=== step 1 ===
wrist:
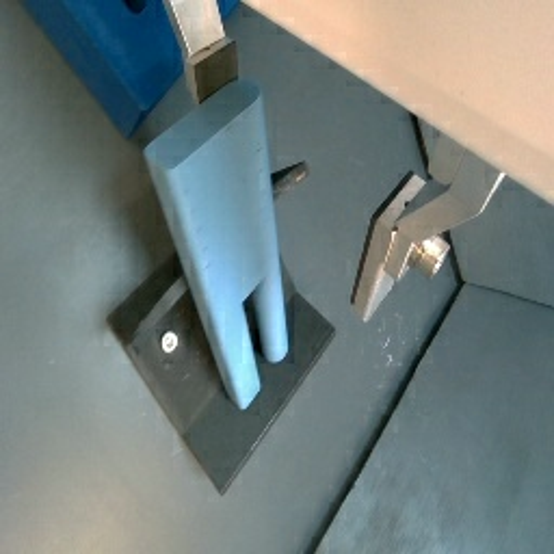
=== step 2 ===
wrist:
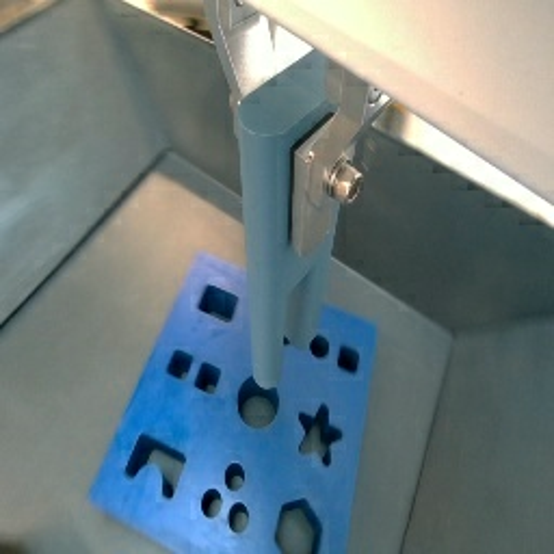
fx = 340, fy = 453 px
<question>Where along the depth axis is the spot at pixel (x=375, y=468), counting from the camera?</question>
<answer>14.6 inches.</answer>
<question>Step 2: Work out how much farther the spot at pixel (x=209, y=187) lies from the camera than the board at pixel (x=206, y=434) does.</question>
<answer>8.3 inches.</answer>
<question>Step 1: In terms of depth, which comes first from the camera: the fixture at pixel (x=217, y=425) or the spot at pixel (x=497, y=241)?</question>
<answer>The fixture at pixel (x=217, y=425).</answer>
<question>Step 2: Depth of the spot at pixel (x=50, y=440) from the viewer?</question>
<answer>14.5 inches.</answer>
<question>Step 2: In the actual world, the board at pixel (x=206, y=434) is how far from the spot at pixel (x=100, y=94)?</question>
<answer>16.5 inches.</answer>
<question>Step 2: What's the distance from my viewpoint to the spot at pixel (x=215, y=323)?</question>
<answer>15.1 inches.</answer>
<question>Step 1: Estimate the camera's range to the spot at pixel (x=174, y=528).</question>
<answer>9.2 inches.</answer>
